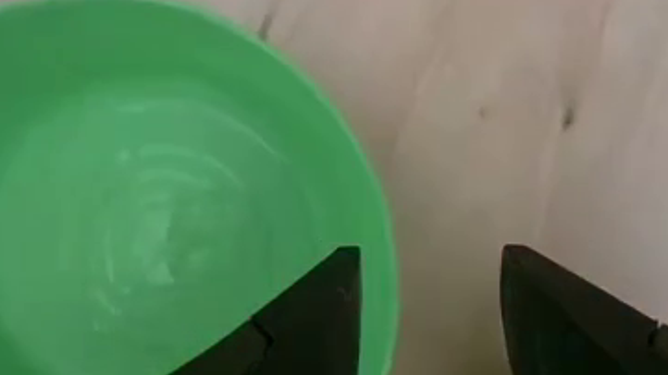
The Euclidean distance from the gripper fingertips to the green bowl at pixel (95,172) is 9.8 cm.
